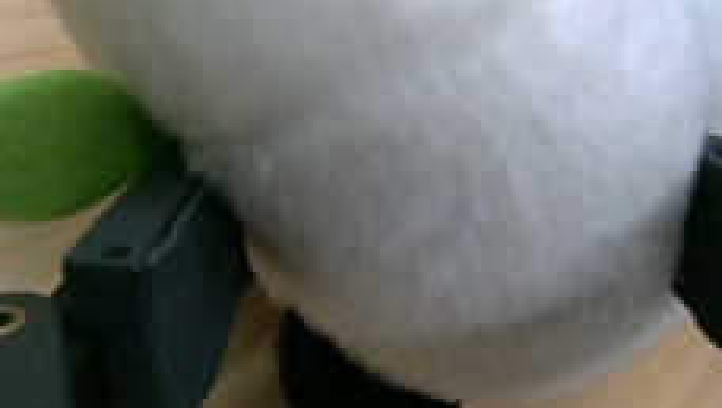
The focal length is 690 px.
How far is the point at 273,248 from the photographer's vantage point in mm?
92

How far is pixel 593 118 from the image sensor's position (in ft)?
0.291

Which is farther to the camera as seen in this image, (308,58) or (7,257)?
(7,257)

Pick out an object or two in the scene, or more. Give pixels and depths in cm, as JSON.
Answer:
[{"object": "green felt leaf", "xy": [7, 137], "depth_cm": 8.6}, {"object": "white fur", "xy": [435, 30], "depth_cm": 8.3}]

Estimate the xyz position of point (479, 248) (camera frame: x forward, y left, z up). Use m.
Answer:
(0.095, -0.016, -0.006)

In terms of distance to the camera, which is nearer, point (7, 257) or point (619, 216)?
point (619, 216)

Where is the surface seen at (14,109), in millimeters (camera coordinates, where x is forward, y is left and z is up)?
(85, 42, 12)

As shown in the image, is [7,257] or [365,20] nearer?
[365,20]

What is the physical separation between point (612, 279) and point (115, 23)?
7.9cm

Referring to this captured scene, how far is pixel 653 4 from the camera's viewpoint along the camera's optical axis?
89 mm

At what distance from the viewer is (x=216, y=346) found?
8.7 centimetres

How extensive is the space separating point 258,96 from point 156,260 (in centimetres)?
3.0

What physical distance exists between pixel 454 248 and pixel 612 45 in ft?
0.112

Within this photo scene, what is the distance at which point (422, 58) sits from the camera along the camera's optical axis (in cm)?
8.5

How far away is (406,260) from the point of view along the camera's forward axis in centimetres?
9.7

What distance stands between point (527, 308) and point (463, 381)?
1.9cm

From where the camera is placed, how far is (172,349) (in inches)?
2.89

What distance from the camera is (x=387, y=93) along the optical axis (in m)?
0.087
